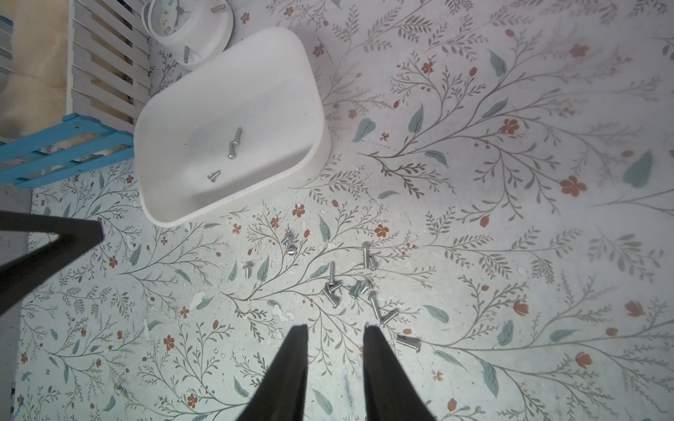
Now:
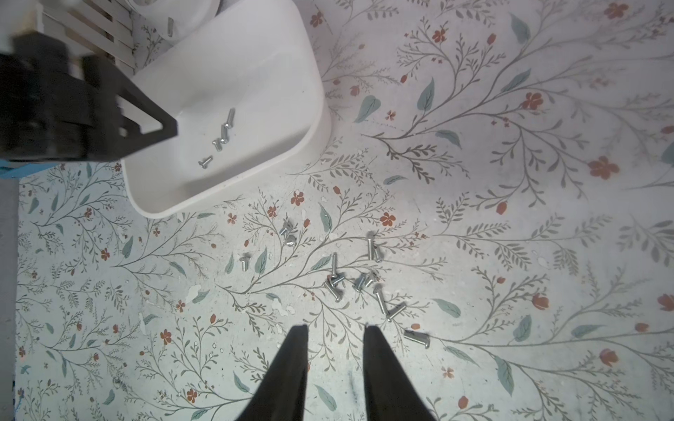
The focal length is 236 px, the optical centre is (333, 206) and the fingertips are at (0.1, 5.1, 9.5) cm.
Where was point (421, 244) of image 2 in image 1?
[412, 254]
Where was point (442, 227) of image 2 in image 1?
[431, 238]
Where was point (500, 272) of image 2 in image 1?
[484, 280]
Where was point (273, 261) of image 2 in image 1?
[275, 269]
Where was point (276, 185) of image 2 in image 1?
[278, 197]
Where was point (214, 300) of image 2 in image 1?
[217, 306]
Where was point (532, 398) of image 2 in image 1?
[515, 400]
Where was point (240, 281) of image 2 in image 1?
[242, 288]
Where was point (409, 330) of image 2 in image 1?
[401, 335]
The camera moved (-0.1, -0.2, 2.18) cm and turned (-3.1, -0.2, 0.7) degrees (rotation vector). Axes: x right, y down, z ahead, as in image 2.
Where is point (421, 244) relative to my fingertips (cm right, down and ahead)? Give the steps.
Match in image 1: (412, 254)
Lens distortion: small
Corrected for the turn = (412, 254) rotated by (3.1, 0.2, -0.7) degrees = (413, 240)
Parallax in x = 413 − 421 = -8 px, too small to triangulate
Depth ≈ 23.4 cm
Right of the camera ≈ 8.7 cm
Down from the camera ≈ 3.6 cm
From the fingertips = (right, down, depth) − fingertips = (8.7, 3.6, 23.4) − (0.1, 5.1, 9.5) = (8.6, -1.5, 13.9) cm
Between the fingers? no
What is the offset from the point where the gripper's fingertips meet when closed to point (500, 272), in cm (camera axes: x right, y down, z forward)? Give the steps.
Match in image 1: (484, 280)
Lens distortion: small
Corrected for the turn = (484, 280) rotated by (3.1, 0.2, -0.7) degrees = (484, 265)
Parallax in x = 484 − 500 = -16 px
Pixels from centre = 484 − 333 = 151 px
Depth = (focal length × move right − pixels from centre × move ahead) ÷ parallax = (236 × (-0.1) − 151 × 2.18) ÷ (-16) = (-23.6 − 329.18) ÷ (-16) = -352.78 ÷ (-16) = 22.0 cm
Right of the camera ≈ 15.5 cm
Down from the camera ≈ 5.8 cm
From the fingertips = (right, down, depth) − fingertips = (15.5, 5.8, 22.0) − (0.1, 5.1, 9.5) = (15.4, 0.7, 12.5) cm
Between the fingers? no
